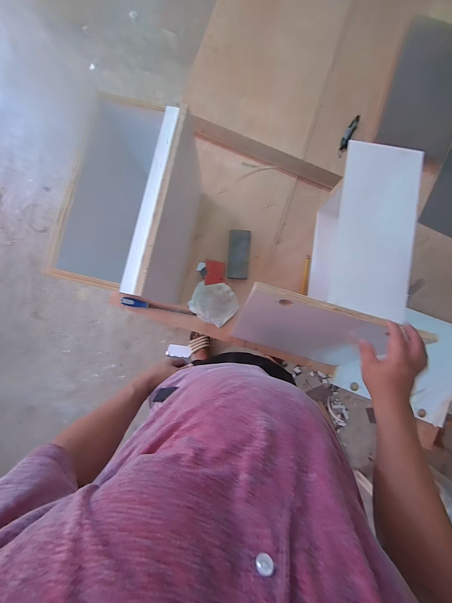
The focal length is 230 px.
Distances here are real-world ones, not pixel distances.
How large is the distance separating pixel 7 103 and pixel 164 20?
3.355ft

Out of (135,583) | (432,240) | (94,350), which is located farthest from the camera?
(94,350)

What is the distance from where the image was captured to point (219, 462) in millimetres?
224

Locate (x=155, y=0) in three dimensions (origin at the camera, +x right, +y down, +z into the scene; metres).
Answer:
(-0.406, -1.726, 1.327)

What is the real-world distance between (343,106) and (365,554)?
1.32 metres

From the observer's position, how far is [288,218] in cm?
96.0

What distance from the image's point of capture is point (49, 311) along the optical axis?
50.38 inches

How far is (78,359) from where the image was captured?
1.25 meters

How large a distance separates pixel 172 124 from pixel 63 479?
718 millimetres

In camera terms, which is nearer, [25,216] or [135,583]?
[135,583]

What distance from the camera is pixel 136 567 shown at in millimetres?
142

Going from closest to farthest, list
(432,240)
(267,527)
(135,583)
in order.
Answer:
(135,583) → (267,527) → (432,240)

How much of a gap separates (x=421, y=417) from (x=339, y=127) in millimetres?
1193

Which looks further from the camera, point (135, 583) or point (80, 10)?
point (80, 10)

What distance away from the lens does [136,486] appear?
188 millimetres

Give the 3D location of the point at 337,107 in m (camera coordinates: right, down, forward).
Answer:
(0.461, -0.803, 0.958)

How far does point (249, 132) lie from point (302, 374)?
120.7 centimetres

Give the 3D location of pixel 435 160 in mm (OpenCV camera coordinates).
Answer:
(816, -549, 903)

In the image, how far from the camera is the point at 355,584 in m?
0.16

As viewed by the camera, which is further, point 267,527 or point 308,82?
point 308,82

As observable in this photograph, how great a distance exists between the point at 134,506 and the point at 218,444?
9.0 centimetres

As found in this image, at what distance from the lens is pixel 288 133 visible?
0.98m

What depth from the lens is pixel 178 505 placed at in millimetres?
175
